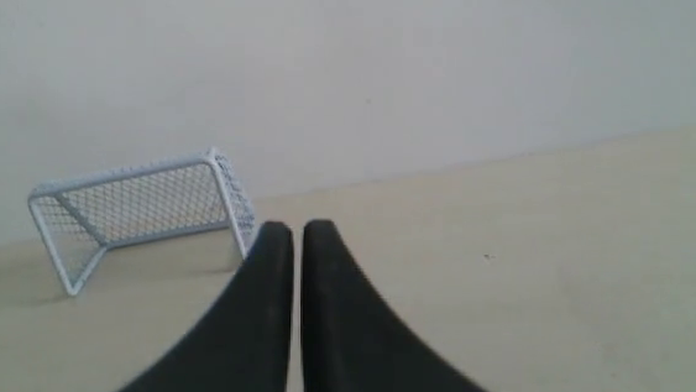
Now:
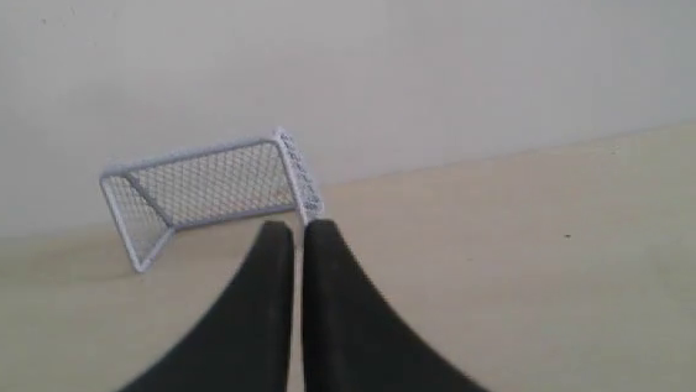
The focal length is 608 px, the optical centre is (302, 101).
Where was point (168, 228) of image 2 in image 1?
[100, 247]
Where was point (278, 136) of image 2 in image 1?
[212, 157]
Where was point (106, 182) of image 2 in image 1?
[35, 202]
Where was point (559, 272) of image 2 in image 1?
[477, 290]
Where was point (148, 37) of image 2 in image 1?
[80, 55]
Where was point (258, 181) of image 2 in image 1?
[193, 198]
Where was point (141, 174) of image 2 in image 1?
[71, 194]
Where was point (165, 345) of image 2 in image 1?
[97, 372]
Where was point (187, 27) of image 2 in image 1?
[120, 46]
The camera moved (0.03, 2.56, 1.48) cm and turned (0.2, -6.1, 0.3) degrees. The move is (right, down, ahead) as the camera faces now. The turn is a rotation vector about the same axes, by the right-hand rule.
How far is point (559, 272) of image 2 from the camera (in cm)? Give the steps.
In image 1: (477, 290)
Lens distortion: small
With the camera's turn undone = (477, 290) rotated by (-0.2, 6.1, -0.3) degrees = (551, 298)
Shift in y = 298 - 272 = 26 px
Pixels from centre = 298 - 101 = 197 px
Depth = (focal length · move down - pixels from centre · move ahead) / shift = (608 · 2.56 - 197 · 1.48) / 26 = (1556.48 - 291.56) / 26 = 1264.92 / 26 = 48.7 cm
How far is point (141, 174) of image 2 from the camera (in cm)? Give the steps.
In image 1: (71, 194)
Lens distortion: small
With the camera's turn undone = (71, 194) rotated by (-0.2, 6.1, -0.3) degrees = (143, 194)
Shift in y = 194 - 174 = 20 px
Pixels from centre = 194 - 101 = 93 px
Depth = (focal length · move down - pixels from centre · move ahead) / shift = (608 · 2.56 - 93 · 1.48) / 20 = (1556.48 - 137.64) / 20 = 1418.84 / 20 = 70.9 cm
